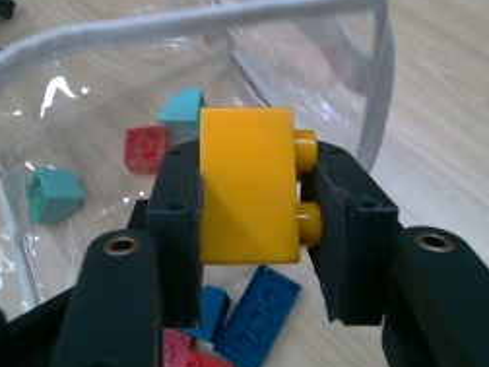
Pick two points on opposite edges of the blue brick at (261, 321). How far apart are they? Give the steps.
True size ≈ 3.1 cm
Edge pixels: (235, 307), (279, 332)
Size in the image = sqrt((279 - 235)^2 + (332 - 307)^2) = 51 px
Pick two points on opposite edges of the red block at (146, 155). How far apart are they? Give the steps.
True size ≈ 3.8 cm
Edge pixels: (146, 127), (146, 173)
Size in the image = 173 - 127 = 46 px
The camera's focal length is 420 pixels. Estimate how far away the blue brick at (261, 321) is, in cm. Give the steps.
Depth = focal length * true size / size in the image = 420 * 3.1 / 51 = 25.5 cm
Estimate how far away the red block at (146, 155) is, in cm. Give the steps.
Depth = focal length * true size / size in the image = 420 * 3.8 / 46 = 34.7 cm
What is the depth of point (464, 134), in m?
0.32
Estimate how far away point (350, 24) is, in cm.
16.5
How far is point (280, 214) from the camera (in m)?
0.09
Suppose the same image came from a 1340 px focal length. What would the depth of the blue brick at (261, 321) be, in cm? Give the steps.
Depth = focal length * true size / size in the image = 1340 * 3.1 / 51 = 81.5 cm
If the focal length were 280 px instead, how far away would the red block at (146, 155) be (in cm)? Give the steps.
Depth = focal length * true size / size in the image = 280 * 3.8 / 46 = 23.1 cm
